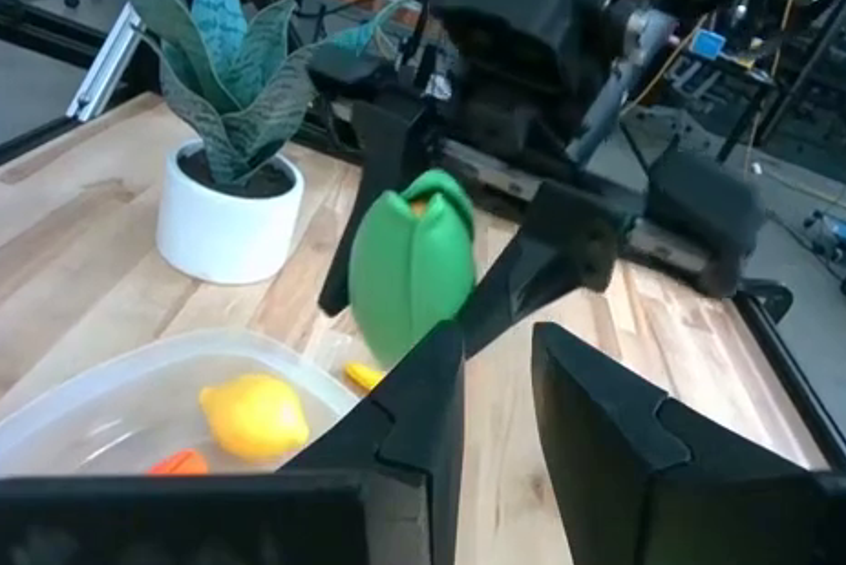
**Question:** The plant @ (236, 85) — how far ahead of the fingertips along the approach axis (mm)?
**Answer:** 296 mm.

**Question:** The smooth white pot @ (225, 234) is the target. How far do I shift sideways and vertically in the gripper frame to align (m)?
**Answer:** Left 0.171 m, down 0.084 m.

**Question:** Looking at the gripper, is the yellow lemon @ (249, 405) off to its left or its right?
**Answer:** Left.

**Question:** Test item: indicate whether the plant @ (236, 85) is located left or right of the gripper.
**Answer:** Left.

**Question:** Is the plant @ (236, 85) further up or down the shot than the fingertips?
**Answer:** Up.

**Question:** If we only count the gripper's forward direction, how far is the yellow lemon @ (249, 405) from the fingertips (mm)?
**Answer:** 163 mm.

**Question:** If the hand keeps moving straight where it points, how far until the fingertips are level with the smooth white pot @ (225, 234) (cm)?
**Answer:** 29.6 cm.

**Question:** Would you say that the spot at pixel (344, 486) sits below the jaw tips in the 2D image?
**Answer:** Yes.

